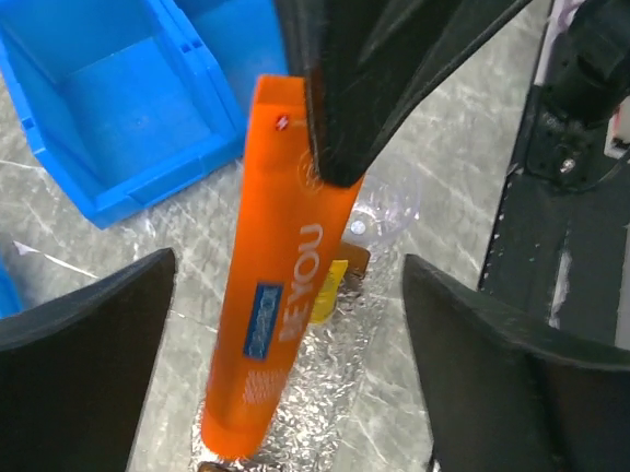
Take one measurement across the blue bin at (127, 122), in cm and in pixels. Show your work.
Real size ≈ 15.6 cm
Edges: (22, 123), (194, 39)
Size in the image = sqrt((194 - 22)^2 + (123 - 39)^2) = 191 px
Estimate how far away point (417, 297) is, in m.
0.130
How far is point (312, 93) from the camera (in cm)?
9.9
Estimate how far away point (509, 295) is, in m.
0.379
